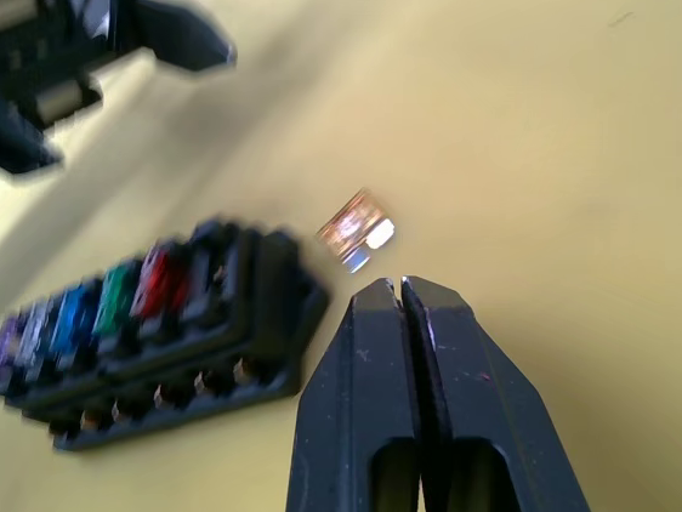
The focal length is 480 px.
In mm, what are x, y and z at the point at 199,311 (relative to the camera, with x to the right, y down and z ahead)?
(-36, 14, 123)

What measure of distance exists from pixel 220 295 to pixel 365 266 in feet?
0.13

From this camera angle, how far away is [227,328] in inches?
4.75

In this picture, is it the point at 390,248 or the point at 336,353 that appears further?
the point at 390,248

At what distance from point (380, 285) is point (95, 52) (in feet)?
0.62

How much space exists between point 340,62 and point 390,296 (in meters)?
0.14

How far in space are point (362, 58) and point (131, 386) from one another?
14.0cm

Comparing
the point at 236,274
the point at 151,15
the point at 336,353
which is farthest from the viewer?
the point at 151,15

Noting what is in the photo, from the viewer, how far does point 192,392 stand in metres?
0.14

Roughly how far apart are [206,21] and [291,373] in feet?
0.46

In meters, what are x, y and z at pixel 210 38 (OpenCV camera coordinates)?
(-0.050, -0.083, 0.181)

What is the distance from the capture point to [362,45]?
7.34 inches

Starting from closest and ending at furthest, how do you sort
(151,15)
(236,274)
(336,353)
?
1. (336,353)
2. (236,274)
3. (151,15)

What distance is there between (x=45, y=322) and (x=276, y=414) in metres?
0.09

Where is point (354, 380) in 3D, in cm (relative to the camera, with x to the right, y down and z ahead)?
(0.2, 1.7, 6.4)

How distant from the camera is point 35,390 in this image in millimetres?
153

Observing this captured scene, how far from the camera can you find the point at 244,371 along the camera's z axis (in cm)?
12.6

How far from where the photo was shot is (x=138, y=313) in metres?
0.13

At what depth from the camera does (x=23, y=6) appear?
0.602ft

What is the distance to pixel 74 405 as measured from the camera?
15.1 centimetres

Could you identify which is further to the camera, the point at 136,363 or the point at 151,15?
the point at 151,15

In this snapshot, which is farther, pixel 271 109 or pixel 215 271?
pixel 271 109

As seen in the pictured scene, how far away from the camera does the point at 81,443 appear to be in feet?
0.53
